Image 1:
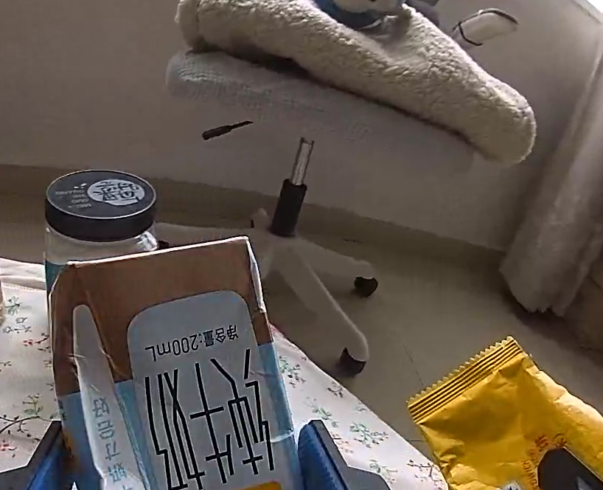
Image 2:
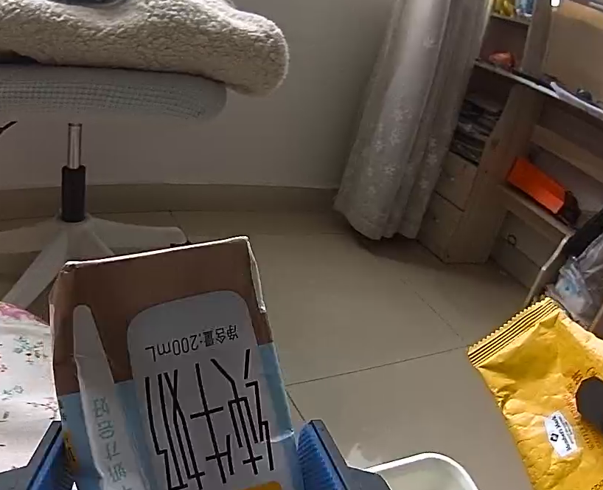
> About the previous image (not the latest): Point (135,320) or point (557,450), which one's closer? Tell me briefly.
Point (135,320) is nearer.
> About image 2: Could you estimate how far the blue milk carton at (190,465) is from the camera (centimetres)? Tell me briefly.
It's about 9.5 cm away.
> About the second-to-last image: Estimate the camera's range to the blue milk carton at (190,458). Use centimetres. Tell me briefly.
The depth is 9.5 cm.
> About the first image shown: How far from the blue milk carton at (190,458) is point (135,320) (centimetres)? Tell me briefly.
Approximately 3.5 cm.
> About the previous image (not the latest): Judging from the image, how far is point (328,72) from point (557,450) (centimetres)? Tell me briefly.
They're about 54.4 cm apart.
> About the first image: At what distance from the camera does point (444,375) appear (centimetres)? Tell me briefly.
Estimated at 99.6 cm.
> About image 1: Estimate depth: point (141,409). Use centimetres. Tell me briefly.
9.4 cm, roughly.
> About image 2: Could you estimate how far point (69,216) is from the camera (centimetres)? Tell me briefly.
Around 83.7 cm.
